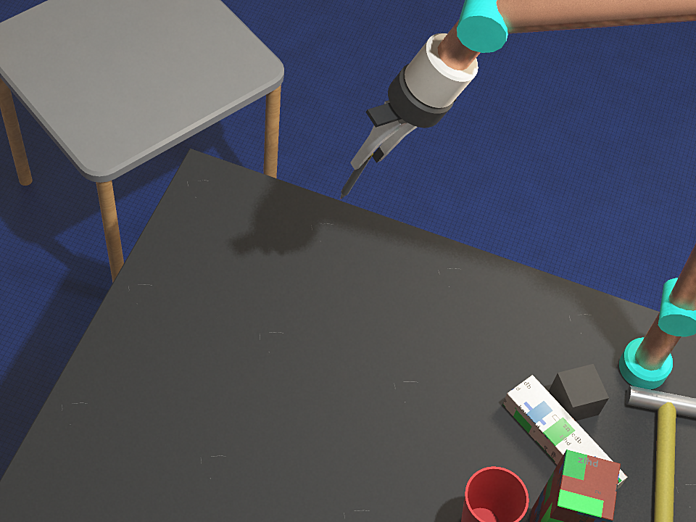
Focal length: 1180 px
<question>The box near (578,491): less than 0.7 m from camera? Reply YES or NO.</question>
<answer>NO</answer>
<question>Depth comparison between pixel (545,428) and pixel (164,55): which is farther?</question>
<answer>Pixel (164,55)</answer>
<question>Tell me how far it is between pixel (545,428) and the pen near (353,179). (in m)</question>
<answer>About 0.43 m</answer>
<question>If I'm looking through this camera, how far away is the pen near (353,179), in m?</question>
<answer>About 1.50 m</answer>
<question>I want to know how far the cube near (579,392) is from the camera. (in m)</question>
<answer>About 1.61 m</answer>
